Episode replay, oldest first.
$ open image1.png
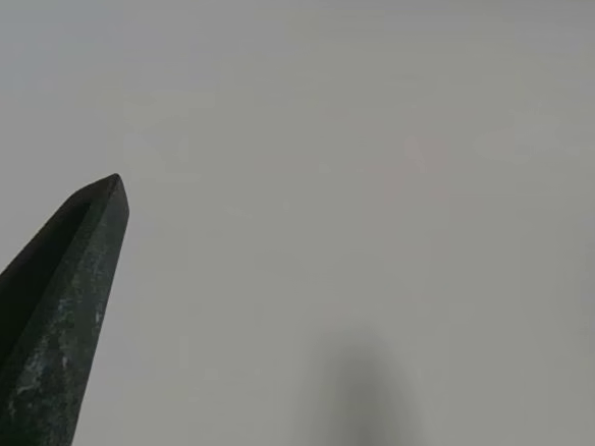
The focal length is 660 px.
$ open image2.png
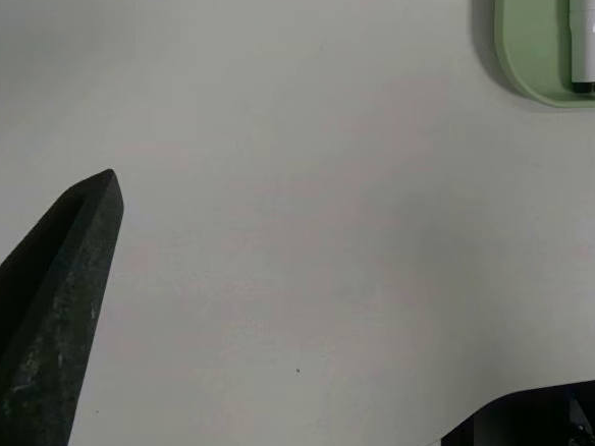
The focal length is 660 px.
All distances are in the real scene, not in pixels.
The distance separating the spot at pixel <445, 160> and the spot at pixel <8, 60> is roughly 19.0 cm.
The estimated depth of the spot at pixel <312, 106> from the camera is 28.4 cm.
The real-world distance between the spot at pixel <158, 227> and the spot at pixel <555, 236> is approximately 19.1 cm.
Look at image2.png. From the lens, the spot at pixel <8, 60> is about 25.6 cm away.
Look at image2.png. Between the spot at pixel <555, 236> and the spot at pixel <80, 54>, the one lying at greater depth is the spot at pixel <555, 236>.
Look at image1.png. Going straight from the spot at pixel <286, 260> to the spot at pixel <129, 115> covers 10.7 cm.
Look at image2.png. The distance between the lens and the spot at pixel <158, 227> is 28.0 cm.
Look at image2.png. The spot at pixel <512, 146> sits 30.7 cm from the camera.
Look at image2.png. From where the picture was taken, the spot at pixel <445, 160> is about 30.2 cm away.
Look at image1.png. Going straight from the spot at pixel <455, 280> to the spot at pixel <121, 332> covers 11.3 cm.
